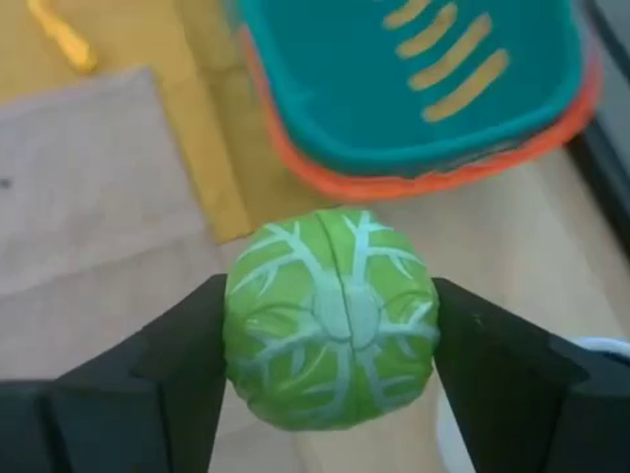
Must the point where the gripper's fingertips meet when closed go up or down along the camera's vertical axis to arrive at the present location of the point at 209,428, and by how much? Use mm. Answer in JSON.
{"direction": "down", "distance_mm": 21}

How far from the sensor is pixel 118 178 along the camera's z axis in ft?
0.834

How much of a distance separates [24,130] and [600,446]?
298mm

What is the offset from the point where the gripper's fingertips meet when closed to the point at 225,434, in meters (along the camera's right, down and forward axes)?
(-0.050, 0.085, 0.110)

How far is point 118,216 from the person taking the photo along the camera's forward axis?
248mm

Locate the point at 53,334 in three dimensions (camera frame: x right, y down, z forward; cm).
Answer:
(-14.1, 5.3, 22.0)

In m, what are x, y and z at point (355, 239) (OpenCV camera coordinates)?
(0.008, 0.001, 0.093)

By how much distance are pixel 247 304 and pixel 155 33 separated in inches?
10.22

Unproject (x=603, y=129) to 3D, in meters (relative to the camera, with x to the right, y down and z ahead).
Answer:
(0.215, -0.080, 0.331)

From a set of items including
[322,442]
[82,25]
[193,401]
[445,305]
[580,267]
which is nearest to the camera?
[193,401]

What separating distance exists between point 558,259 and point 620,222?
2.31 inches

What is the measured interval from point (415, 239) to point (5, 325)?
241mm

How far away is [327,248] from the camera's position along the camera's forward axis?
0.090m

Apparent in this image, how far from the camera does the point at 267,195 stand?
269 millimetres

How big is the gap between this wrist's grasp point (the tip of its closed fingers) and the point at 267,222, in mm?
159

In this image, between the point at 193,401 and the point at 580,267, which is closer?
the point at 193,401

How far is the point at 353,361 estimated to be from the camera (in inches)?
3.24

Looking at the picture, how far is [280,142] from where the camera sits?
0.181m

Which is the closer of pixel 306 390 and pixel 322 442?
pixel 306 390

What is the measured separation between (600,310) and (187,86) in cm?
30.2

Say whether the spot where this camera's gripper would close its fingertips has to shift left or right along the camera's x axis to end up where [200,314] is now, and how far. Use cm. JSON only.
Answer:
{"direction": "left", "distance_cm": 2.5}

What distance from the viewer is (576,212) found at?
30.7cm

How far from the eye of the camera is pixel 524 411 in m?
0.070

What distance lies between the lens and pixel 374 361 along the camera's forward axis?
3.30 inches

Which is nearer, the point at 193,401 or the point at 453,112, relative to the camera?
the point at 193,401

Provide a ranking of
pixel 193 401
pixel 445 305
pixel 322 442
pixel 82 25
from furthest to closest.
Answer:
pixel 82 25 → pixel 322 442 → pixel 445 305 → pixel 193 401

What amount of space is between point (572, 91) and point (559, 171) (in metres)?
0.113
